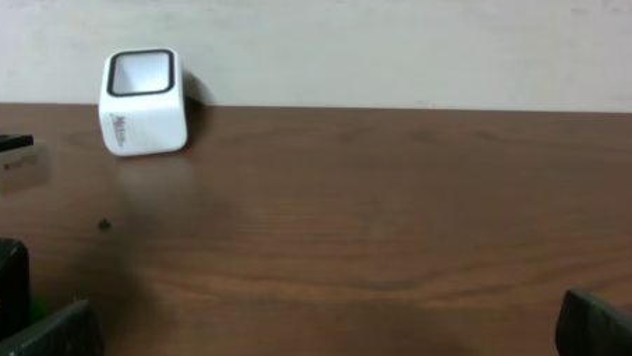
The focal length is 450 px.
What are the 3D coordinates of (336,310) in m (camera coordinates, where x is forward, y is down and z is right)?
(0.312, 0.091, 0.015)

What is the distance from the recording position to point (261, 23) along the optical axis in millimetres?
546

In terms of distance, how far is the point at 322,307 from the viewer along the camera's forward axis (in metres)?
0.314

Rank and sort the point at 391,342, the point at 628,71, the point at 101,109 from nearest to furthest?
the point at 391,342 < the point at 101,109 < the point at 628,71

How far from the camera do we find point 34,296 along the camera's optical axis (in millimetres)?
324

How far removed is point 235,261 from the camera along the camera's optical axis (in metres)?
0.355

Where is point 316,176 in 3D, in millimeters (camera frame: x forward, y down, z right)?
(456, -1, 0)

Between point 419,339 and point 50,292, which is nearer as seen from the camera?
point 419,339

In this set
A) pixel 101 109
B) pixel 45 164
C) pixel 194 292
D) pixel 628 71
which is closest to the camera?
pixel 45 164

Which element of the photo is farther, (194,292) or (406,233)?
(406,233)

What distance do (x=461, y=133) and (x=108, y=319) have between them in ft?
1.352

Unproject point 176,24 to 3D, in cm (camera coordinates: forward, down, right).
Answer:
(55.6, -18.9, -17.2)

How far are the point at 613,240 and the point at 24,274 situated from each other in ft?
1.343

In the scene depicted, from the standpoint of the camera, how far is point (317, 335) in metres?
0.295

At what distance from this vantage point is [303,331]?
11.70 inches

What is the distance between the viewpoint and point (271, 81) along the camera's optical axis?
58.4 centimetres

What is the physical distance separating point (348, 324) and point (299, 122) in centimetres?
31.4

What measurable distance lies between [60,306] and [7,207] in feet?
0.527

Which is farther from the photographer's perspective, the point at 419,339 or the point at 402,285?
the point at 402,285

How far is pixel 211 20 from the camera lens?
549 mm

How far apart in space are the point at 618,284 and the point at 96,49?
2.016ft

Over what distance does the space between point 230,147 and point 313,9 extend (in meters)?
0.190

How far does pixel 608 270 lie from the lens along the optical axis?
339 millimetres
